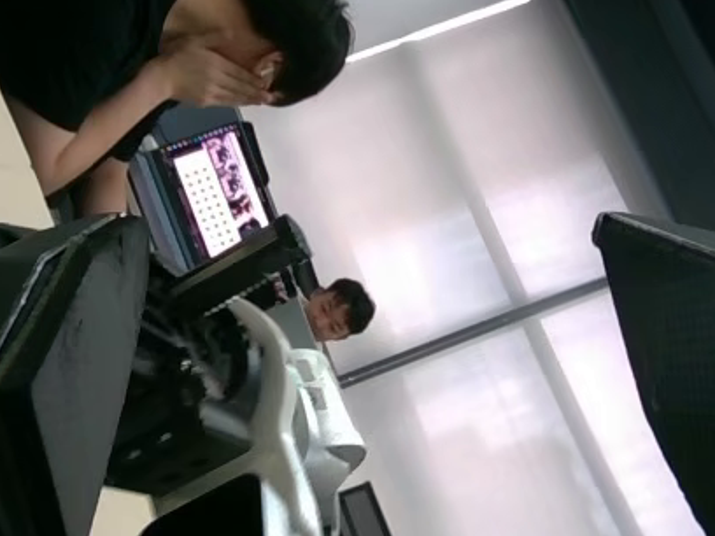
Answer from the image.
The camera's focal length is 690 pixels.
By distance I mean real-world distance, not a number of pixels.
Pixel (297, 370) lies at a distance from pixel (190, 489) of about 5.3 cm.
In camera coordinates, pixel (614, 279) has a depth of 10.1 cm.
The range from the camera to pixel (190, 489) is 19.2 cm.
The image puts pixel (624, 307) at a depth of 9.8 cm.
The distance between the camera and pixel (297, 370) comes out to 22.7 cm.
